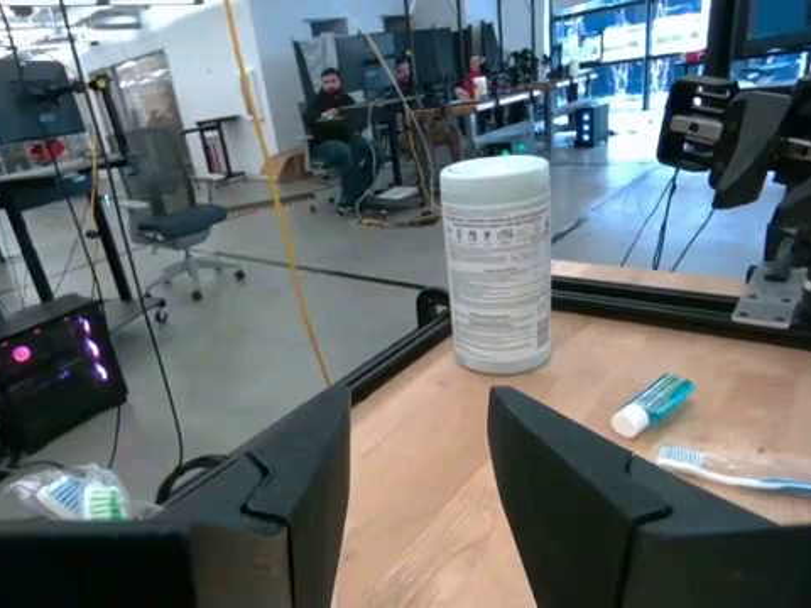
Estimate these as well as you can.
The tall whitish canister located at 494,188 less wide than 0.043 metres? Answer yes or no.
=> no
What would the tall whitish canister located at 494,188 measure tip to tip? Give it in metres.
=> Somewhere around 0.218 metres.
